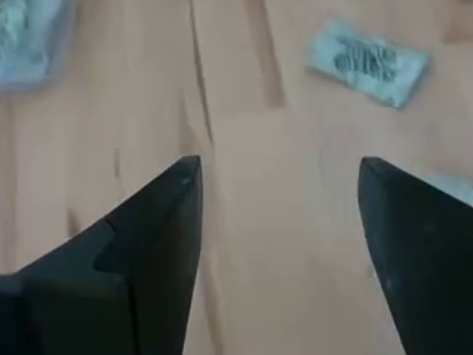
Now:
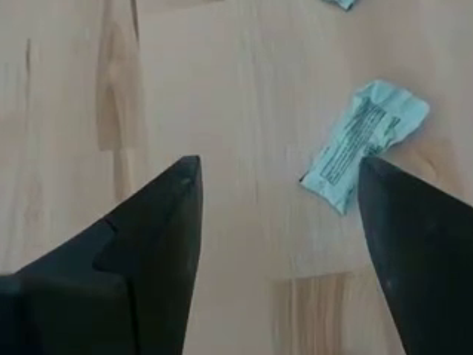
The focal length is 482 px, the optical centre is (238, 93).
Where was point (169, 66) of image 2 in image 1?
[242, 168]
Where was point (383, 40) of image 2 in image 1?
[436, 136]
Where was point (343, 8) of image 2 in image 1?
[395, 107]
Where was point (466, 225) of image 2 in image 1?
on the gripper
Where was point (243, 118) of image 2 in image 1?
[313, 214]
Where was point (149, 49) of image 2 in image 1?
[223, 154]
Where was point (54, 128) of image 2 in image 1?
hidden
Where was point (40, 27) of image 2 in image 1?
[126, 137]
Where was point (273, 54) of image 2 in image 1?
[335, 153]
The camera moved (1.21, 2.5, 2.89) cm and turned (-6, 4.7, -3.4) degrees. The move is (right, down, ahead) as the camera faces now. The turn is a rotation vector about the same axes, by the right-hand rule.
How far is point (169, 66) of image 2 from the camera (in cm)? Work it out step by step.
Same point in image 1: (242, 168)
Lens distortion: small
Corrected for the turn = (242, 168) rotated by (6, -4.7, 3.4) degrees = (200, 116)
Parallax in y = 116 − 66 = 50 px
Pixels from centre = 116 − 93 = 23 px
Depth = (focal length × move down − pixels from centre × move ahead) ÷ parallax = (482 × 2.5 − 23 × 2.89) ÷ 50 = (1205 − 66.47) ÷ 50 = 1138.53 ÷ 50 = 22.8 cm
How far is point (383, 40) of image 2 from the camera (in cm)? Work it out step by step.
Same point in image 1: (436, 136)
Lens distortion: small
Corrected for the turn = (436, 136) rotated by (6, -4.7, 3.4) degrees = (389, 95)
Parallax in y = 95 − 40 = 55 px
Pixels from centre = 95 − 93 = 2 px
Depth = (focal length × move down − pixels from centre × move ahead) ÷ parallax = (482 × 2.5 − 2 × 2.89) ÷ 55 = (1205 − 5.78) ÷ 55 = 1199.22 ÷ 55 = 21.8 cm
